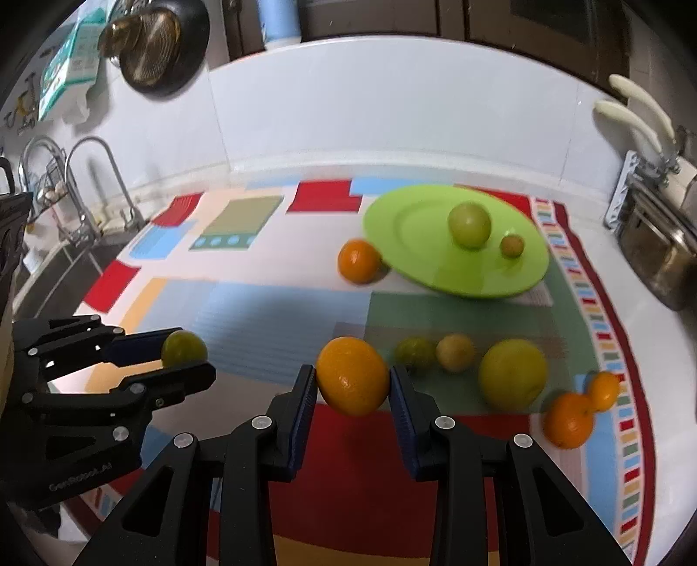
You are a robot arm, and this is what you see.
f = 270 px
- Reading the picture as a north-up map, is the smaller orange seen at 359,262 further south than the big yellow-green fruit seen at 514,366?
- no
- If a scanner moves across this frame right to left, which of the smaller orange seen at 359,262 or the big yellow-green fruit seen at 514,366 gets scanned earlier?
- the big yellow-green fruit
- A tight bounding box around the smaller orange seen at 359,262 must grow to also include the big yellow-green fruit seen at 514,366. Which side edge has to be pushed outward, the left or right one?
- right
